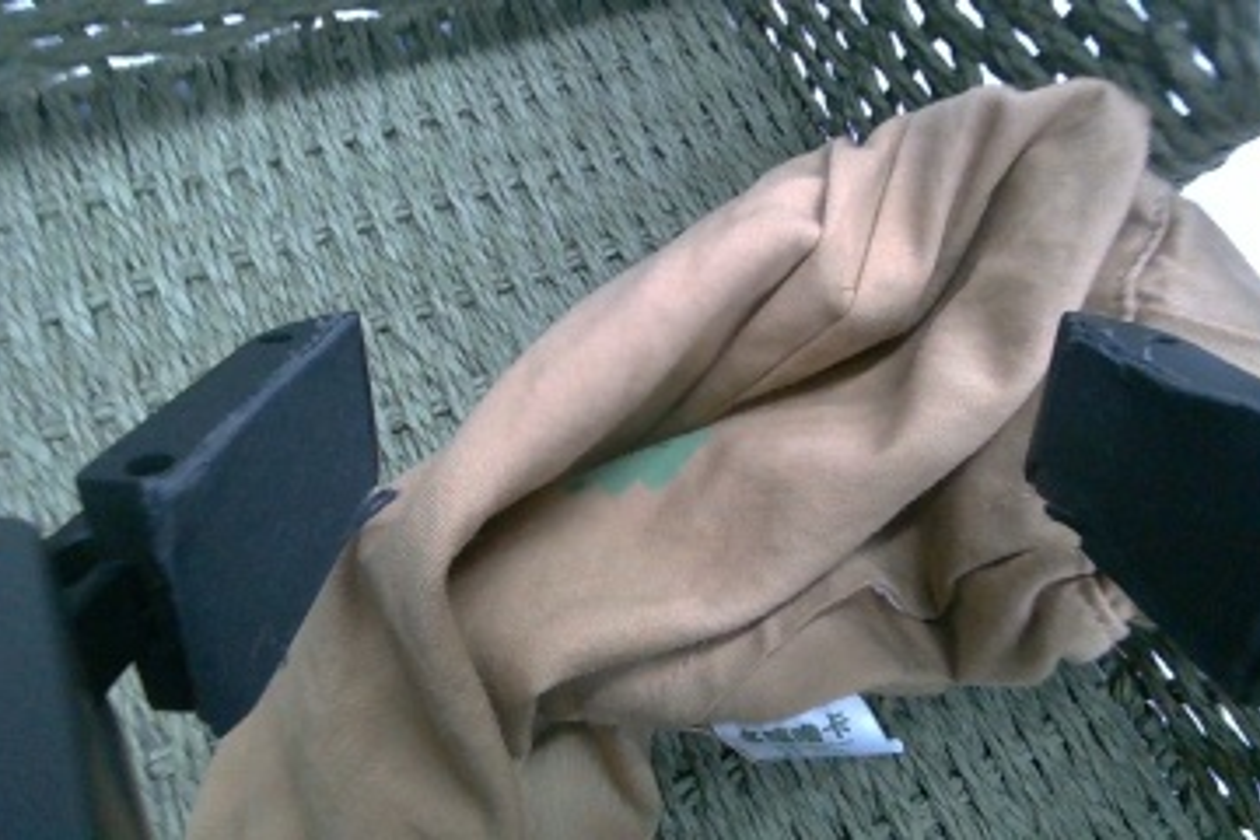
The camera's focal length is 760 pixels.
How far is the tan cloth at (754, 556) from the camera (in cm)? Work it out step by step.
True span ≈ 7.2 cm
Edges: (582, 303), (848, 694)
Apparent span = √((848 - 582)² + (694 - 303)²) = 473 px
Distance = focal length · true span / apparent span = 760 · 7.2 / 473 = 11.6 cm
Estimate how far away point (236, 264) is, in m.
0.180
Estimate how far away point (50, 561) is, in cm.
6.1
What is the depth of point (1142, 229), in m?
0.108
